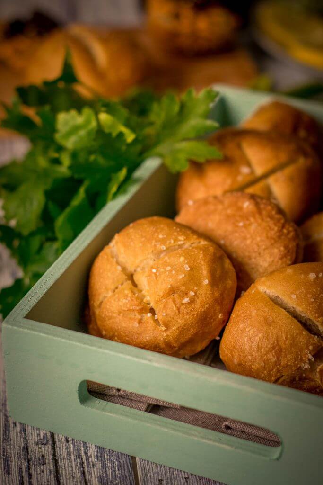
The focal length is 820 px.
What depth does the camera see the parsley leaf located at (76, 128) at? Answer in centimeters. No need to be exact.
47 centimeters.
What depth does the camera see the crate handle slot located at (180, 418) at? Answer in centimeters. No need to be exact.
40 centimeters.
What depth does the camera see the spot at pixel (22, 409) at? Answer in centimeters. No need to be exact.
40 centimeters.
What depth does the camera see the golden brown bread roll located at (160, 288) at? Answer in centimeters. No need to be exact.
39 centimeters.
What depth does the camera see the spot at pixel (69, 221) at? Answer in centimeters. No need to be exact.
46 centimeters.
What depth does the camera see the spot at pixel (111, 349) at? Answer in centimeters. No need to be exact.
36 centimeters.
